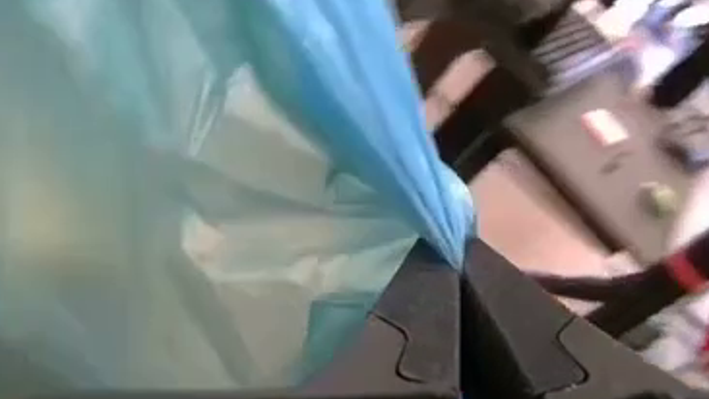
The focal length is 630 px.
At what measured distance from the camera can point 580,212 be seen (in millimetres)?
1032

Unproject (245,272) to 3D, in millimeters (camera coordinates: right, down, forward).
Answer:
(-22, 15, 134)

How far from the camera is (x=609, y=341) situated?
0.221 ft

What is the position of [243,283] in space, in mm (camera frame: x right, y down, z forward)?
(-23, 17, 134)

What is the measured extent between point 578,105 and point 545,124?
0.171 m

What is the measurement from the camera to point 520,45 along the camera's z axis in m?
0.279

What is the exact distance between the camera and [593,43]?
1213 mm

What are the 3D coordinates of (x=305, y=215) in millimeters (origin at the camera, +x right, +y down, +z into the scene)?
(-10, 3, 131)

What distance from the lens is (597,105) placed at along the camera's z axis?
1.286 meters

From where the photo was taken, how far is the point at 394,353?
66 millimetres

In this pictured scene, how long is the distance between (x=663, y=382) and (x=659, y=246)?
1.118 meters

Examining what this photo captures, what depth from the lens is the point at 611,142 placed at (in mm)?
1212

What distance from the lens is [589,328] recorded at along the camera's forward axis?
0.231 ft

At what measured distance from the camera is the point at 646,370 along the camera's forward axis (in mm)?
61

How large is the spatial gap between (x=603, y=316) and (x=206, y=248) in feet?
2.314

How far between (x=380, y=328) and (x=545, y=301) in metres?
0.022
